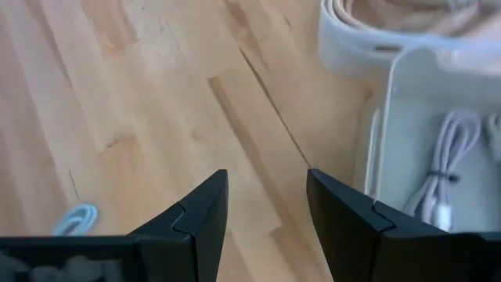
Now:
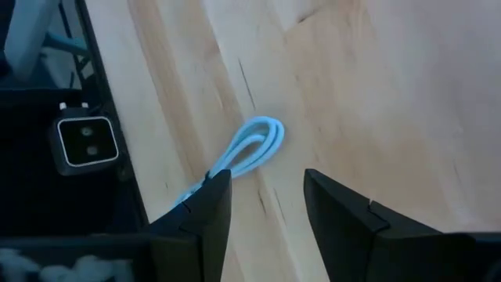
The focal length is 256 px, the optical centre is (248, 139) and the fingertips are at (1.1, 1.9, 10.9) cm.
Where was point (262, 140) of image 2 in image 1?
[80, 220]
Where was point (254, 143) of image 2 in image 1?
[75, 223]
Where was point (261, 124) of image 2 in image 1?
[81, 210]
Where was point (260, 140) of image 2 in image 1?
[79, 220]
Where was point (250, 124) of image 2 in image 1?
[73, 211]
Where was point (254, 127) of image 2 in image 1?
[76, 212]
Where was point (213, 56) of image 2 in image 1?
[49, 166]
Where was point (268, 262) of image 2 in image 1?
out of view
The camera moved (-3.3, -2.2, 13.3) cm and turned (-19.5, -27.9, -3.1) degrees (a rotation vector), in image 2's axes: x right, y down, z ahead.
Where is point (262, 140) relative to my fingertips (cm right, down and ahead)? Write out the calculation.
Match in image 1: (80, 220)
Lens distortion: small, but there's too little parallax to triangulate reliably
Estimated depth: about 14.9 cm
Right of the camera = (x - centre x) * depth / focal length = (262 - 248) * 14.9 / 256 = 0.8 cm
Down from the camera = (y - centre y) * depth / focal length = (140 - 139) * 14.9 / 256 = 0.1 cm
Offset = (right, down, depth) - fingertips = (0.8, 0.1, 14.9) - (1.1, 1.9, 10.9) = (-0.3, -1.8, 4.0) cm
Is that point where the fingertips would close? no
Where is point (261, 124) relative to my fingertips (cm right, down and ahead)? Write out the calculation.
Match in image 1: (81, 210)
Lens distortion: small, but there's too little parallax to triangulate reliably
Estimated depth: about 15.3 cm
Right of the camera = (x - centre x) * depth / focal length = (261 - 248) * 15.3 / 256 = 0.8 cm
Down from the camera = (y - centre y) * depth / focal length = (124 - 139) * 15.3 / 256 = -0.9 cm
Offset = (right, down, depth) - fingertips = (0.8, -0.9, 15.3) - (1.1, 1.9, 10.9) = (-0.3, -2.8, 4.4) cm
Is that point where the fingertips would close? no
